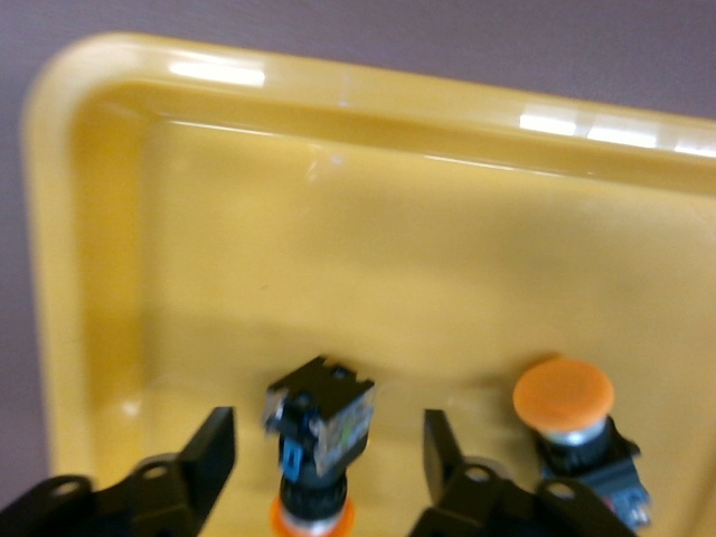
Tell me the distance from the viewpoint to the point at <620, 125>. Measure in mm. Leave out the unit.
144

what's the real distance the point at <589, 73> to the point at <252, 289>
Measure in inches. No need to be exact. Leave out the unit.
6

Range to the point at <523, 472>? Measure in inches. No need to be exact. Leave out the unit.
8

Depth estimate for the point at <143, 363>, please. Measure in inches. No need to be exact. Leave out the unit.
7

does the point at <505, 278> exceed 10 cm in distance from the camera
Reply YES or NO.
YES

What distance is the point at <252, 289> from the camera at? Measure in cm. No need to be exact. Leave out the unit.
18

